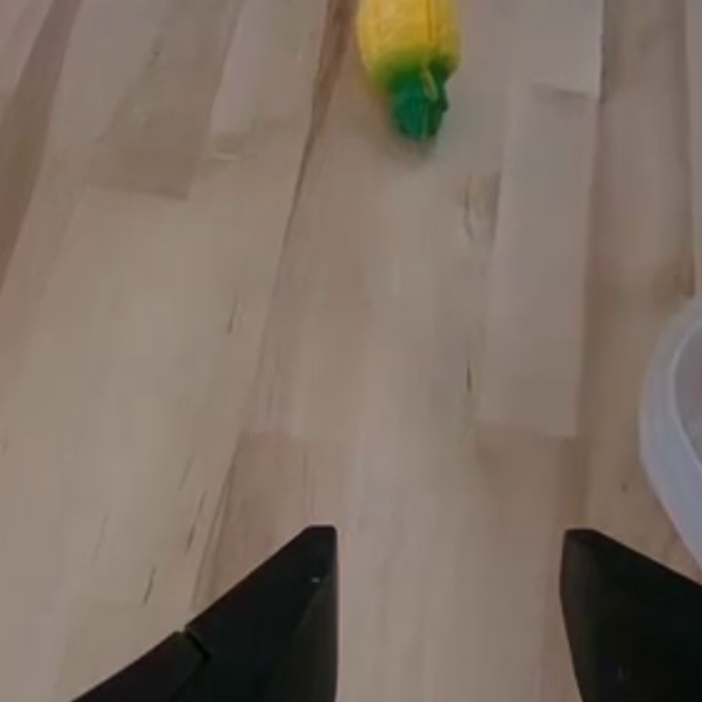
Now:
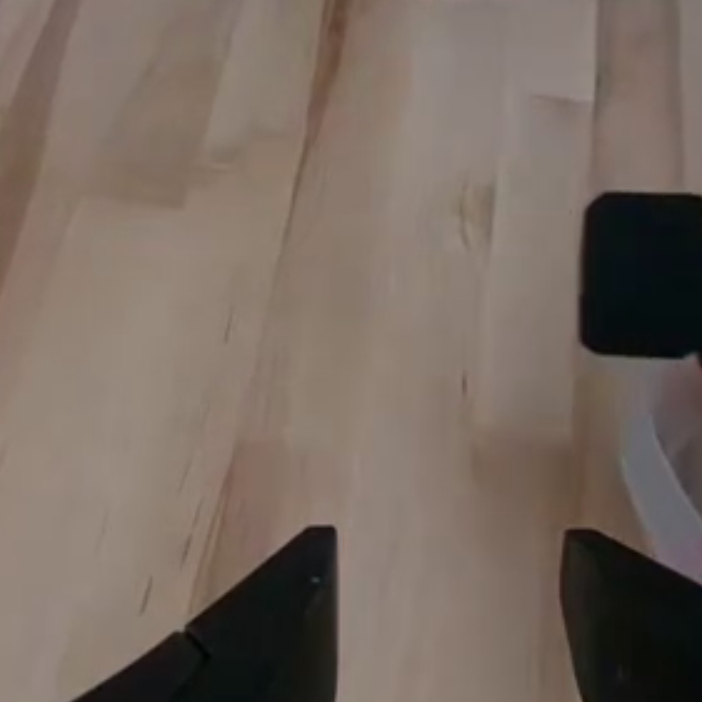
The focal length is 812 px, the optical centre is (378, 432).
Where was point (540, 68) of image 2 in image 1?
[546, 59]
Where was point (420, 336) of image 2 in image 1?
[425, 328]
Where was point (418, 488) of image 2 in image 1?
[422, 481]
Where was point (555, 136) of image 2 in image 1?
[561, 127]
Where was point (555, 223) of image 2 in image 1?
[561, 215]
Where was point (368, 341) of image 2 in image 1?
[372, 332]
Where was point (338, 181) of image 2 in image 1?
[342, 172]
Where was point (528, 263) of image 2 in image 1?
[533, 255]
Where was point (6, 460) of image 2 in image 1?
[9, 451]
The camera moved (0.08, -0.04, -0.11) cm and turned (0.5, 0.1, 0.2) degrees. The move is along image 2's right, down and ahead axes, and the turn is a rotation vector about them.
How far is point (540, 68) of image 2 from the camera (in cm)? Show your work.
In image 1: (546, 59)
Lens distortion: small
Corrected for the turn = (546, 59) rotated by (-0.5, -0.1, -0.2) degrees = (543, 67)
Disparity in x = 543 − 540 = 3 px, too small to triangulate
Depth by eye ≈ 42.4 cm
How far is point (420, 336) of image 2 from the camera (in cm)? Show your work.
In image 1: (425, 328)
Lens distortion: small
Corrected for the turn = (425, 328) rotated by (-0.5, -0.1, -0.2) degrees = (423, 335)
Disparity in x = 423 − 420 = 3 px, too small to triangulate
Depth by eye ≈ 35.1 cm
